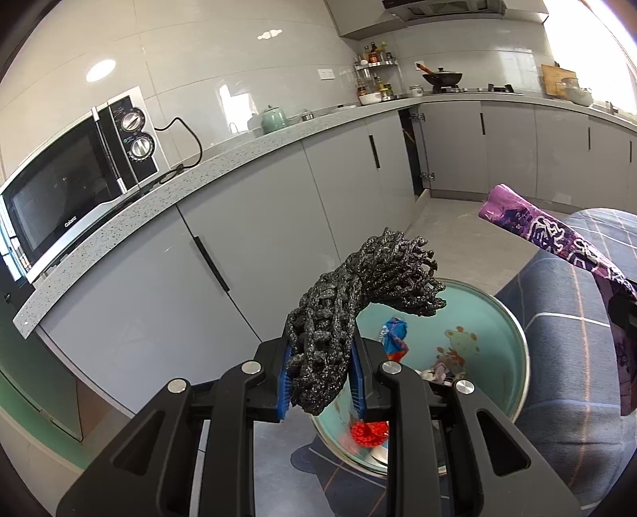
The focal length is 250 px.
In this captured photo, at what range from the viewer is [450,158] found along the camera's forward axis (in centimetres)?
146.4

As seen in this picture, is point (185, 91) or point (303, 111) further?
point (303, 111)

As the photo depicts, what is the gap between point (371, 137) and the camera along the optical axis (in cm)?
93.1

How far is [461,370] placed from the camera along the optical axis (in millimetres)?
294

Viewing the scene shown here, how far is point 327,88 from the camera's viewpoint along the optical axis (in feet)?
4.857

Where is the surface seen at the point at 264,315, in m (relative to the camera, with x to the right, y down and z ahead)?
(-0.152, 0.151, 0.657)

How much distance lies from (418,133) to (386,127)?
2.186 ft

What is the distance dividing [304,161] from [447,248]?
0.968 metres

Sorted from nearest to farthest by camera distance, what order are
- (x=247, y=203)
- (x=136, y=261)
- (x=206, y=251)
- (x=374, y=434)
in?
1. (x=374, y=434)
2. (x=136, y=261)
3. (x=206, y=251)
4. (x=247, y=203)

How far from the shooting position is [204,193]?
0.469 meters

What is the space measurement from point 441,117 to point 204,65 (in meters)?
1.481

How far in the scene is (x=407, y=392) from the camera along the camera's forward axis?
6.2cm

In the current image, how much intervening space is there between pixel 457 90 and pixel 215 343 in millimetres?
2025

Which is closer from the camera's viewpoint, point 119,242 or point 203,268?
point 119,242

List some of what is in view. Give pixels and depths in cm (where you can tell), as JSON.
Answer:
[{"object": "teal trash bin", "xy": [513, 382], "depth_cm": 15.4}, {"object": "black foam net", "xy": [358, 294]}]

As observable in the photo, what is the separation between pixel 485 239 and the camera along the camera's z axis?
3.910 feet

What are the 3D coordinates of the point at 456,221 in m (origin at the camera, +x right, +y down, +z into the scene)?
(0.893, -0.261, 1.413)

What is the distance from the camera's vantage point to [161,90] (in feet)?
2.347
